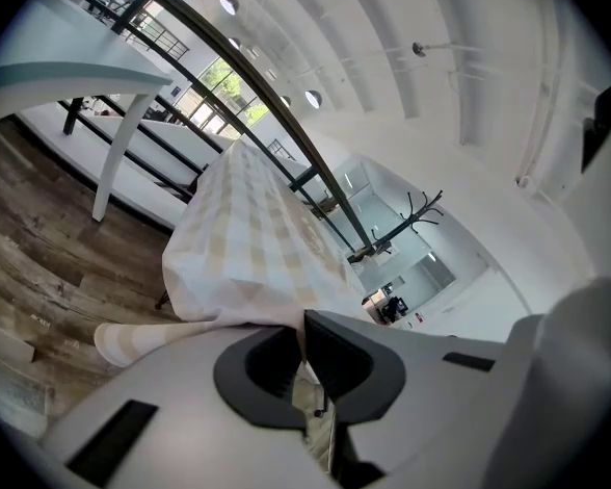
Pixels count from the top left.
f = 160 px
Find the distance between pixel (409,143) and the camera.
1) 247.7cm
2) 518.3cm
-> 1
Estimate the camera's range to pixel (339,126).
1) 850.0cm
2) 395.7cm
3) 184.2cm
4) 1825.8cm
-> 2
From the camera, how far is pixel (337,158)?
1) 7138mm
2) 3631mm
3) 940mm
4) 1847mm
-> 2
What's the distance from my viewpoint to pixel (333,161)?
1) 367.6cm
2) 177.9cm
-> 1
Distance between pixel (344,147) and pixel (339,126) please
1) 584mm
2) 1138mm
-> 2
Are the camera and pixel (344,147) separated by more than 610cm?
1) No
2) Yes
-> 1
